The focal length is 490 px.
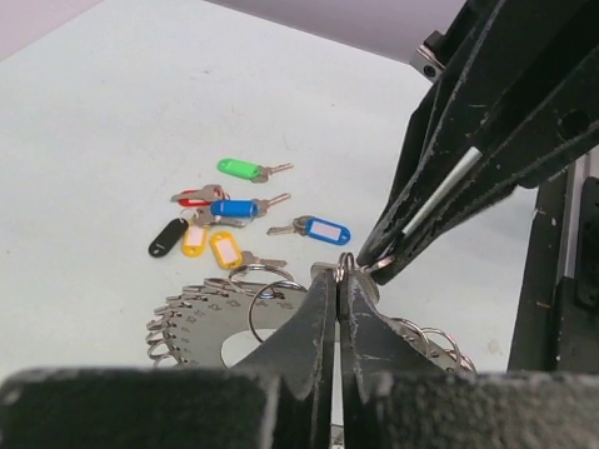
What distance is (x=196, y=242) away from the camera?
490 millimetres

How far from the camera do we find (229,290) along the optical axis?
172 mm

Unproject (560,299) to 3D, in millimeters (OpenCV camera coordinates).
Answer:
(262, 75, 467)

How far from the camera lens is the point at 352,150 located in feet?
1.95

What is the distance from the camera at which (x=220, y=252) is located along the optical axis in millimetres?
483

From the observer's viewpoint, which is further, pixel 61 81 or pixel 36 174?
pixel 61 81

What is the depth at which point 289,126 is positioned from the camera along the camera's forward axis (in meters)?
0.61

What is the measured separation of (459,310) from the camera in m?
0.46

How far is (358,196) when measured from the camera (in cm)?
54.5

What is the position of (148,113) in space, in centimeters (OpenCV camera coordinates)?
(-18.5, -13.7, 61.7)

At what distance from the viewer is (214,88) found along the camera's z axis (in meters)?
0.66

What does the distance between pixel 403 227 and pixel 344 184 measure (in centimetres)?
39.7

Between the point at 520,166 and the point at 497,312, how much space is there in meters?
0.35

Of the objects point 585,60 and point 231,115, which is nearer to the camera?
point 585,60

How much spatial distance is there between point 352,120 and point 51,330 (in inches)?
16.07

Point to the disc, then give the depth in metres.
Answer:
[204, 327], 0.187 metres

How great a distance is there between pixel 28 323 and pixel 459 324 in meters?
0.38

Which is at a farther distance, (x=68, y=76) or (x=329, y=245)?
(x=68, y=76)
